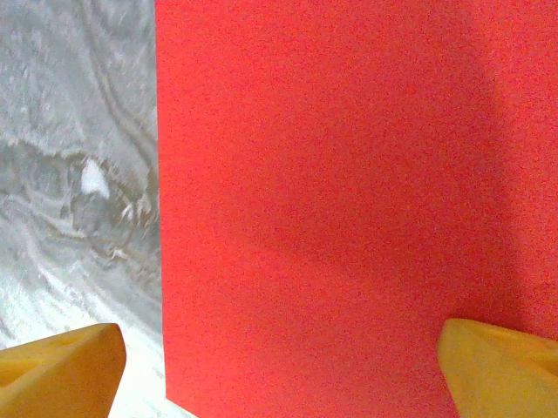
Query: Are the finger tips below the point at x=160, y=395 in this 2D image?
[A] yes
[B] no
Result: B
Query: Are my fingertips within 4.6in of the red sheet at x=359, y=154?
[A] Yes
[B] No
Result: A
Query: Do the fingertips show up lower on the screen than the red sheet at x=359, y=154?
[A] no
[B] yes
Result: B
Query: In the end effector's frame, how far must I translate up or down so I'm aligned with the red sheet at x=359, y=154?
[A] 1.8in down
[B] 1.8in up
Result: B
